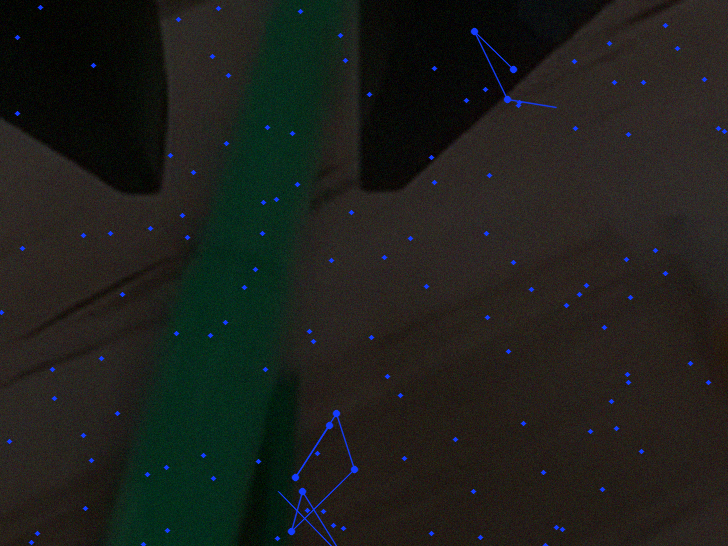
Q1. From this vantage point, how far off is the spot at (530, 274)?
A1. About 12.5 cm.

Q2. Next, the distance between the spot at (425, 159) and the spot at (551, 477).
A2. About 3.6 cm.

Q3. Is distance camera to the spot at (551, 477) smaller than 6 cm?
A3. Nope.

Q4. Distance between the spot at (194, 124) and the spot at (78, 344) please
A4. About 3.3 cm.

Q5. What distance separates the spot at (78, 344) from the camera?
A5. About 12.3 cm.

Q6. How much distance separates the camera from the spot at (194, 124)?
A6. About 14.0 cm.

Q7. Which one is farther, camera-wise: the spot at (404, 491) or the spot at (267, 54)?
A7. The spot at (267, 54).

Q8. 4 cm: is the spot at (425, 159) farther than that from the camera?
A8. Yep.

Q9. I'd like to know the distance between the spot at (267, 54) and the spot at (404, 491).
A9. About 5.9 cm.

